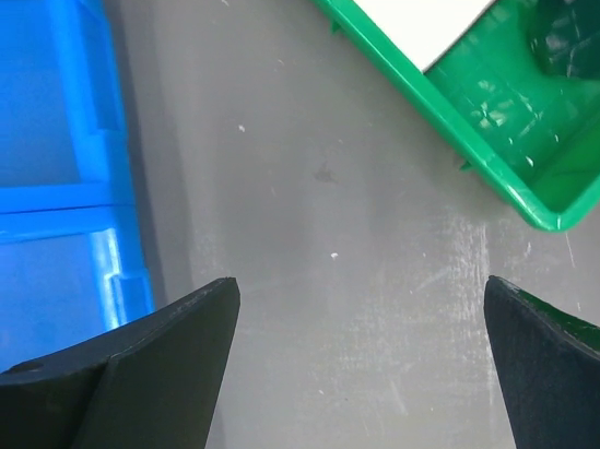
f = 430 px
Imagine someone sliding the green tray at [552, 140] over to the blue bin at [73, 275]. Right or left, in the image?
Left
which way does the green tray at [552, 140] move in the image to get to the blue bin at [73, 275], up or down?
Down
